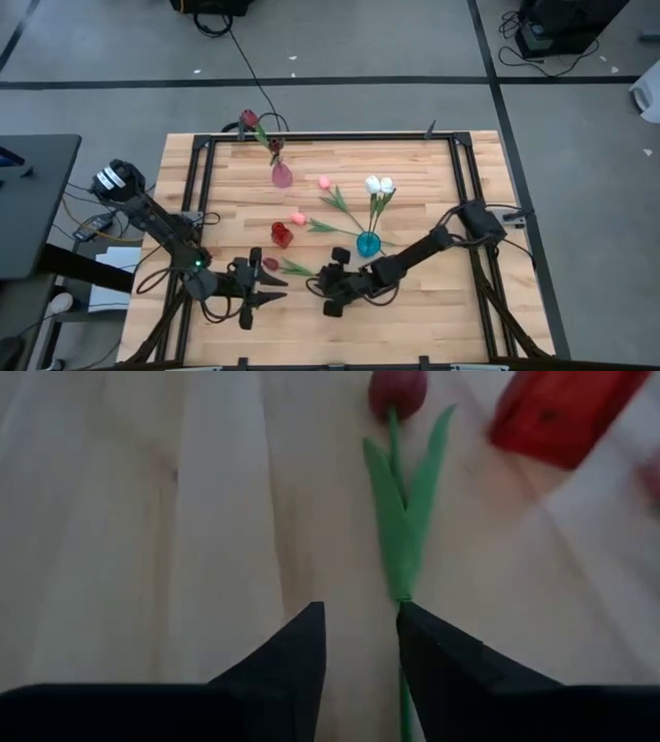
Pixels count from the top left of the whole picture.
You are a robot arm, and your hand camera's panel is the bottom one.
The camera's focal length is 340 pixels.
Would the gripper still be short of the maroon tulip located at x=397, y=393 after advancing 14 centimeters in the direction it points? No
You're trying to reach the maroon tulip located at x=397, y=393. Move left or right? right
